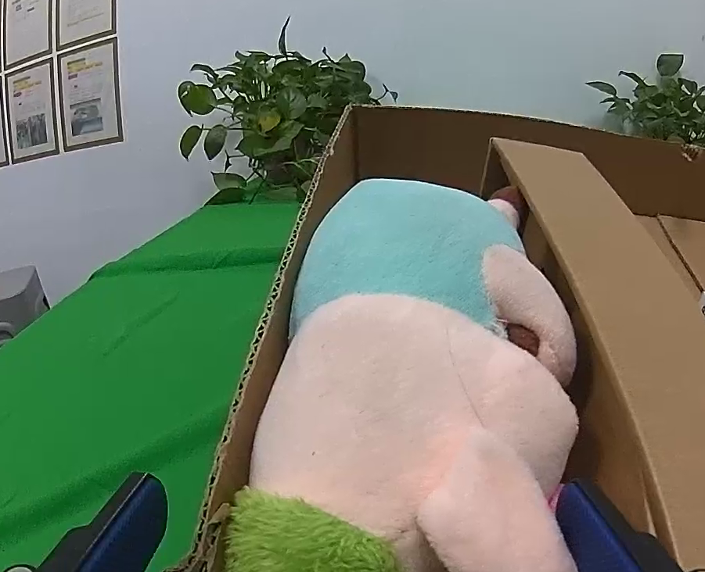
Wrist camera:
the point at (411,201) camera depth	177 mm
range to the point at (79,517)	190 mm
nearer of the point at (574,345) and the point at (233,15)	the point at (574,345)
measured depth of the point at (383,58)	1099 mm
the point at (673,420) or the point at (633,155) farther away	the point at (633,155)
